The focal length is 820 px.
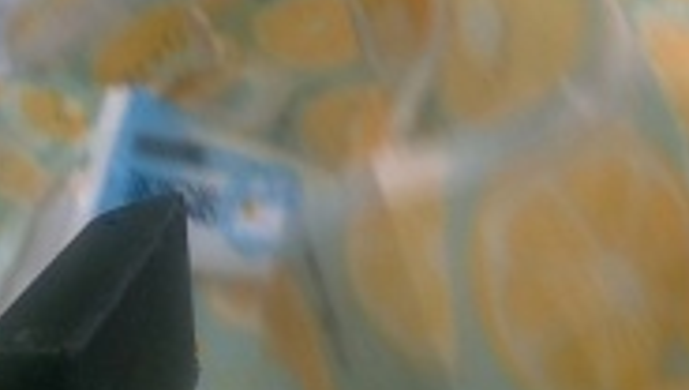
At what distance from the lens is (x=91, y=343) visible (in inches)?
2.70

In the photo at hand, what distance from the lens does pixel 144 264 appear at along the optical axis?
0.267 feet

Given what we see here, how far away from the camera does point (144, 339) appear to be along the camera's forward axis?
8.1 cm

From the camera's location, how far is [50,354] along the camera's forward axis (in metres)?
0.07

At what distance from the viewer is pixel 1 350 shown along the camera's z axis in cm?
6.7

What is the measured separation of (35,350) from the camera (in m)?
0.07

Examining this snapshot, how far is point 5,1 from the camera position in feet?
1.22
